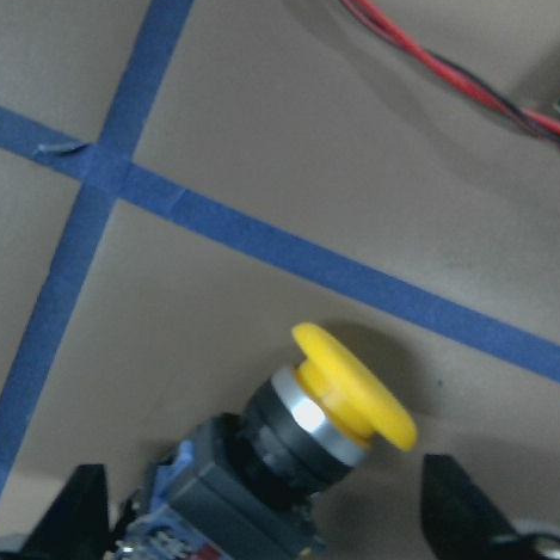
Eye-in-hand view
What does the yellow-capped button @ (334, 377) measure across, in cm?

around 1.5 cm

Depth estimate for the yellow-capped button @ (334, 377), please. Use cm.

around 12.6 cm

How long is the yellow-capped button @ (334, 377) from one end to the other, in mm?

around 34 mm

